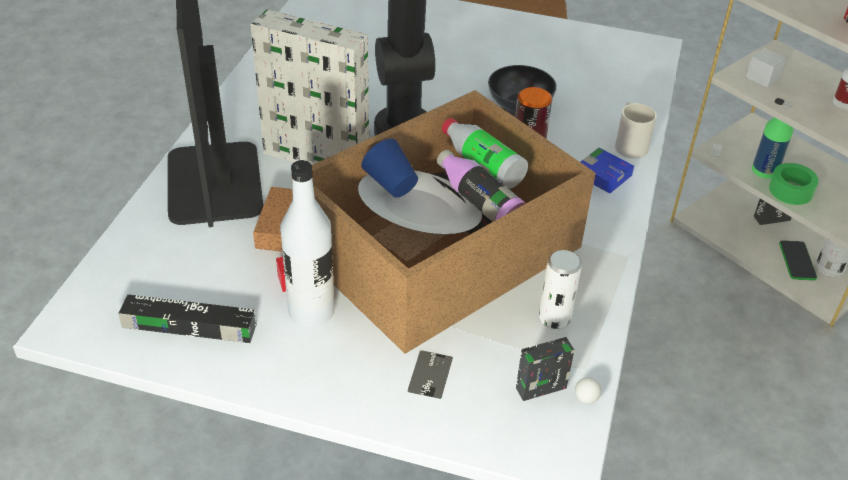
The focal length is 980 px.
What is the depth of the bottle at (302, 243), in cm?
146.0
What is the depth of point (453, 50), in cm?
220.2
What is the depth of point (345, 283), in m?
1.616
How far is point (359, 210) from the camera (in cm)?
174.5
